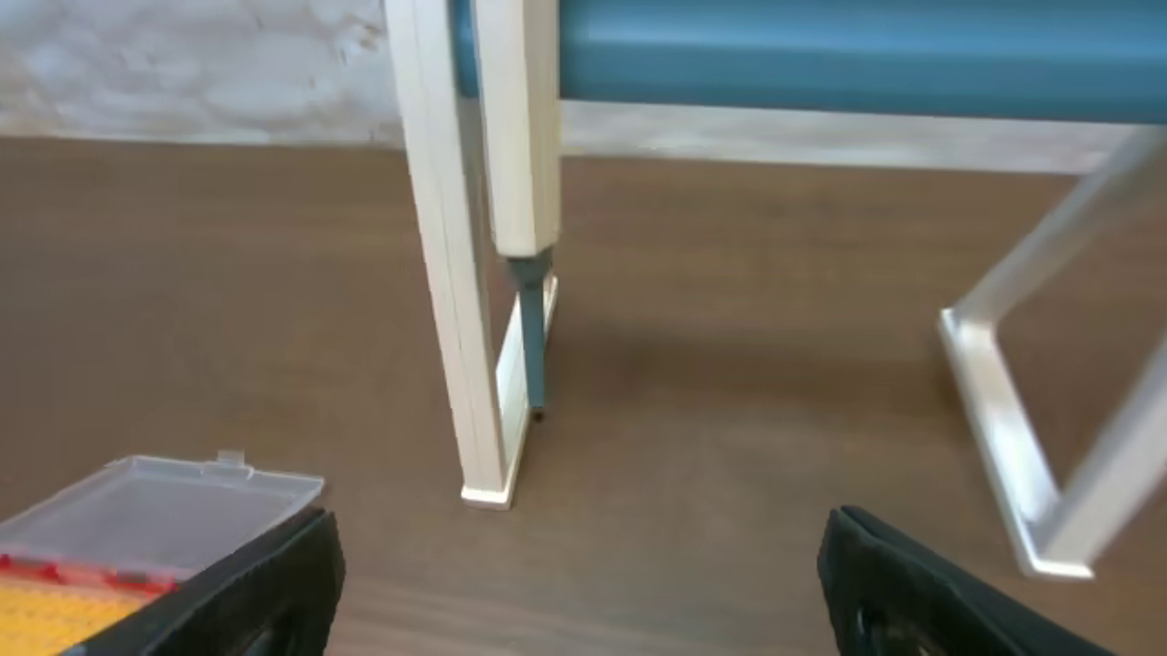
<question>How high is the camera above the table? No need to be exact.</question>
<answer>31 cm</answer>
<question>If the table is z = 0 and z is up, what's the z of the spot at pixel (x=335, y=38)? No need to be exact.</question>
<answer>10 cm</answer>
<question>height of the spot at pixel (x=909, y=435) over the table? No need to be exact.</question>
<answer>0 cm</answer>
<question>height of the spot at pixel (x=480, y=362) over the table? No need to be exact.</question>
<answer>10 cm</answer>
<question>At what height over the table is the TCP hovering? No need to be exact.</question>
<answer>22 cm</answer>
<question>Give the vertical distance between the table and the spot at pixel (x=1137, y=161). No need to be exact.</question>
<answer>15 cm</answer>
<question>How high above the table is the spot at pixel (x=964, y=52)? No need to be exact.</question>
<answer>23 cm</answer>
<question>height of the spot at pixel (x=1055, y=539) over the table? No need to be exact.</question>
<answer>2 cm</answer>
